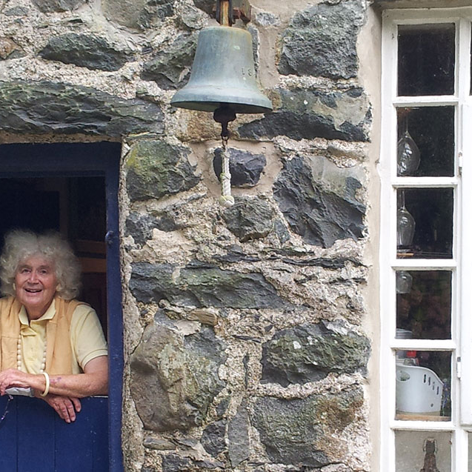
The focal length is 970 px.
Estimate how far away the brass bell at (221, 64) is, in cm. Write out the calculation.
Edges: (170, 102), (271, 102)
Physical size ≈ 28.1 cm
Apparent size = 271 − 170 = 101 px
Depth = focal length × physical size ÷ apparent size = 970 × 28.1 ÷ 101 = 269.9 cm
